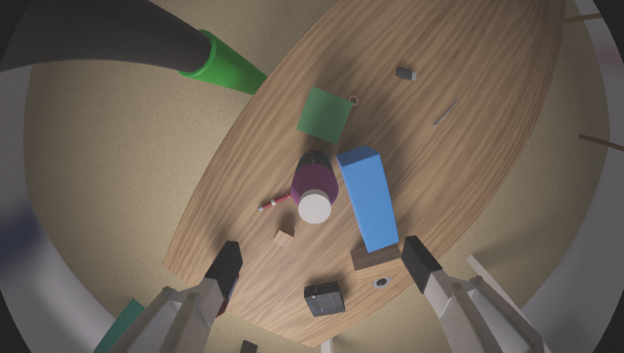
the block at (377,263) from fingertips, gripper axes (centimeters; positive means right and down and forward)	11, 16, 18
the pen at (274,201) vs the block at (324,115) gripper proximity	block
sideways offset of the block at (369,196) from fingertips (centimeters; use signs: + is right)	7
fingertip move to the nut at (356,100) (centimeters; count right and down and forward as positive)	6, -12, 22
